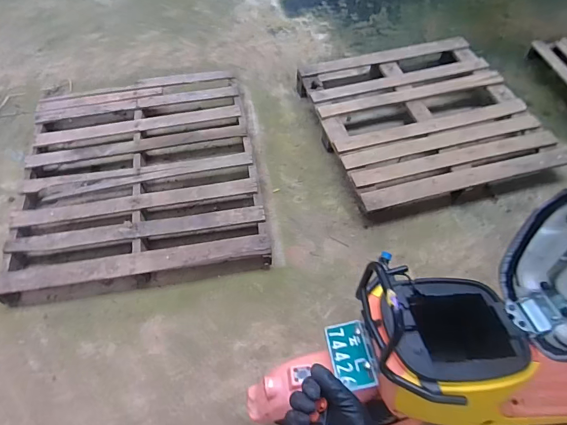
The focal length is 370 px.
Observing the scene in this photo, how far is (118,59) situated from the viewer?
7.601 ft

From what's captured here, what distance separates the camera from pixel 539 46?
1951 mm

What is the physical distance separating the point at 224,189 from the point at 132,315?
64.1 centimetres

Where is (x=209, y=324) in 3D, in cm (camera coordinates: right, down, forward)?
(-28.6, 42.8, 141.7)

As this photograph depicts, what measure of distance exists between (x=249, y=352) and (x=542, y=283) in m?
0.931

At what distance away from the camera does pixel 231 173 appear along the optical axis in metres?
1.802

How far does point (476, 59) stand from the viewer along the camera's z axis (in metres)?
1.903

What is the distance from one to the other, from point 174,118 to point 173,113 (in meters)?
0.036

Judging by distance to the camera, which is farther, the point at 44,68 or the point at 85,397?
the point at 44,68

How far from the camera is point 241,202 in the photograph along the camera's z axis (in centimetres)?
173.8

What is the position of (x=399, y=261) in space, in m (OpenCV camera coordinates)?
(0.480, 0.205, 1.599)

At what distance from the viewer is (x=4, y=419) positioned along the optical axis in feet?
3.917

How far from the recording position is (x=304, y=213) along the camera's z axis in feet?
5.746

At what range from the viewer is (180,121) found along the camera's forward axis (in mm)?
1932

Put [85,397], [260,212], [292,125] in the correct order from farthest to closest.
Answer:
[292,125] > [260,212] > [85,397]

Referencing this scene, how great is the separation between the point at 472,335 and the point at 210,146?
1.384m

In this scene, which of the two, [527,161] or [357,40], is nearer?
[527,161]

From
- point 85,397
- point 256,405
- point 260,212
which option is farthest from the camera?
point 260,212

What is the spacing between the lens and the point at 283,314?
4.739 feet

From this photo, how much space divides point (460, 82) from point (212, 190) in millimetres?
1306

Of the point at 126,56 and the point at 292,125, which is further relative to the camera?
the point at 126,56

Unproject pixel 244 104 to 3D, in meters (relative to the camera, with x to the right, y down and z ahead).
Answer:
(-0.220, -0.597, 2.067)

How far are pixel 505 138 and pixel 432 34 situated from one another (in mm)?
886
